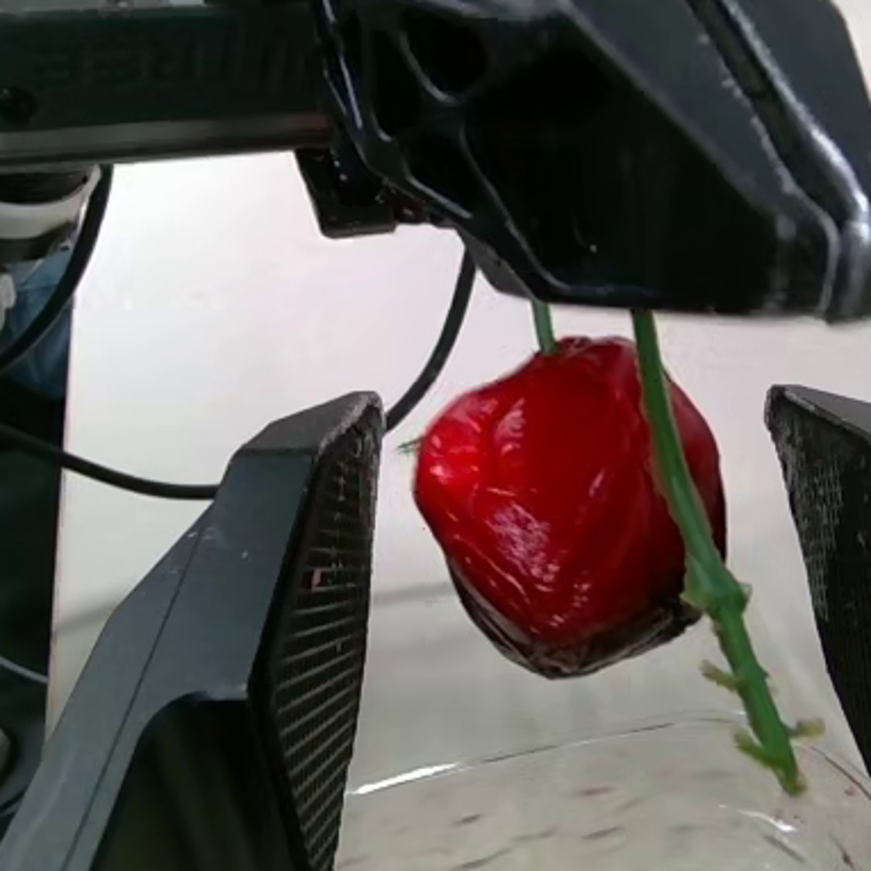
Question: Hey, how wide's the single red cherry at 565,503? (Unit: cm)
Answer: About 2.1 cm

